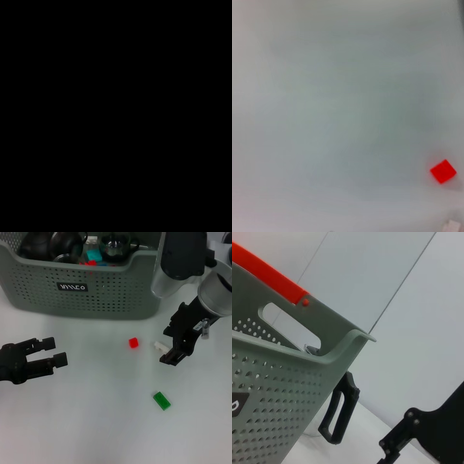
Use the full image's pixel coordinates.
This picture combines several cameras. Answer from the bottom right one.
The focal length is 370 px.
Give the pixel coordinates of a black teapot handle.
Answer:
[339,413]

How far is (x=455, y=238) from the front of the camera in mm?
916

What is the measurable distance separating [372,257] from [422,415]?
18.40 inches

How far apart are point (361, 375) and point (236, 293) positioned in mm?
558

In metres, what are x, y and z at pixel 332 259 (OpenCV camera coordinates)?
(-0.029, -0.162, 0.677)

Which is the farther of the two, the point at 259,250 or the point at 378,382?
the point at 378,382

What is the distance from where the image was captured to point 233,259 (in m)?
0.48

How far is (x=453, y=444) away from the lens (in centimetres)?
37.0

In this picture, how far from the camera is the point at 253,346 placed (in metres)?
0.24

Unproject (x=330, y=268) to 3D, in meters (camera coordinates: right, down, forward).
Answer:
(-0.032, -0.149, 0.689)

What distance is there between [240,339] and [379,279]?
66.3 centimetres

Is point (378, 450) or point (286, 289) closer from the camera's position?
point (286, 289)

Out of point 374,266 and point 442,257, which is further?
point 442,257

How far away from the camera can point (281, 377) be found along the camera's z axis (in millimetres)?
289

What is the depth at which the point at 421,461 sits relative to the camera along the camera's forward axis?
81.8cm

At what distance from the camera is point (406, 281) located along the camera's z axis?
37.78 inches

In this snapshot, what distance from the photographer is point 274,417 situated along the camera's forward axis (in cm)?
31.5

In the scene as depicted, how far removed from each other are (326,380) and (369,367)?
0.64 m
